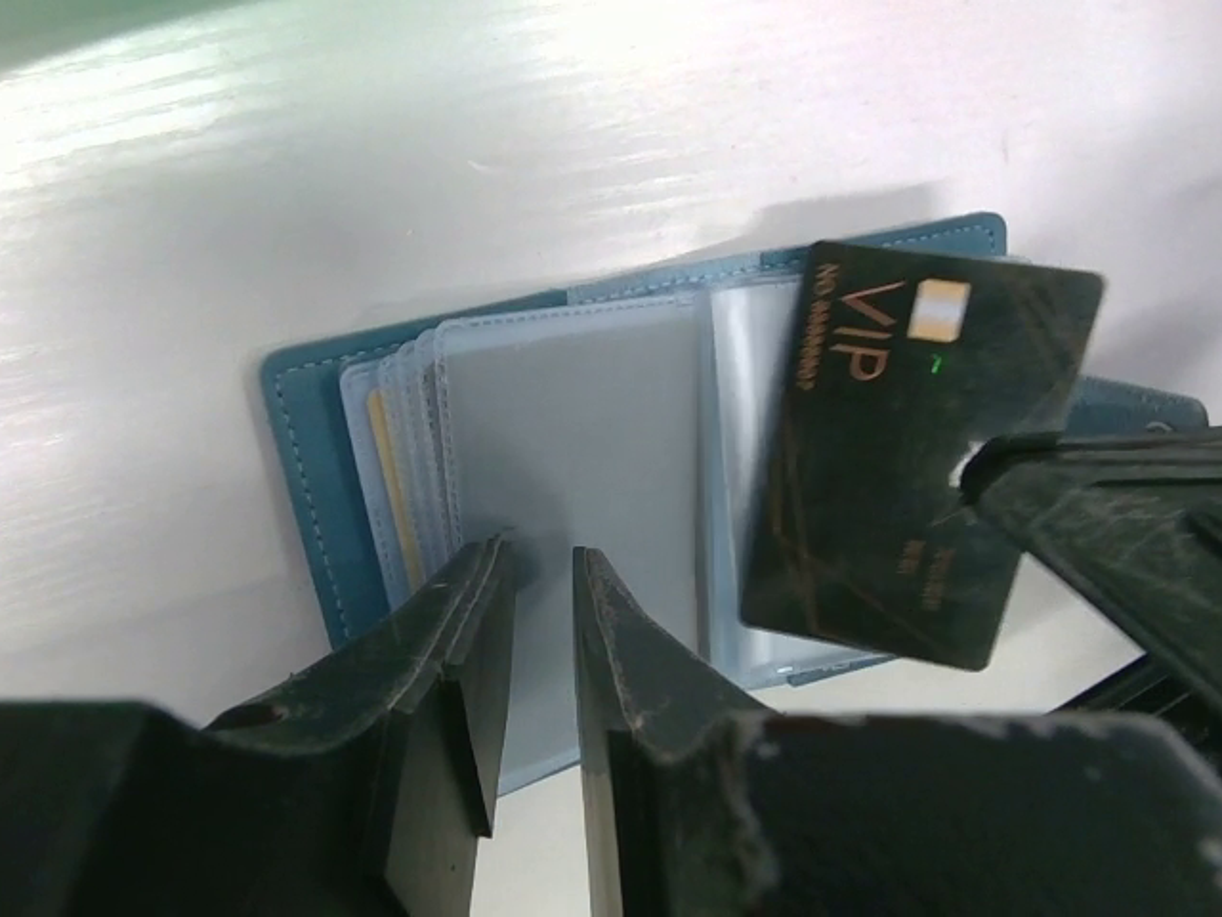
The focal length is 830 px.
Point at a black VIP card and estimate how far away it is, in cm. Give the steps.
Position in the image: (936, 335)
Endpoints: (876, 648), (958, 259)
Size in pixels = sqrt((958 - 876)**2 + (648 - 259)**2) = 398 px
Actual size ~ 8.3 cm
Depth = focal length * actual size / size in pixels = 830 * 8.3 / 398 = 17.3 cm
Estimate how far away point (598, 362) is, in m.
0.160
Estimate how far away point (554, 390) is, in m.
0.158
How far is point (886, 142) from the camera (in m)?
0.186
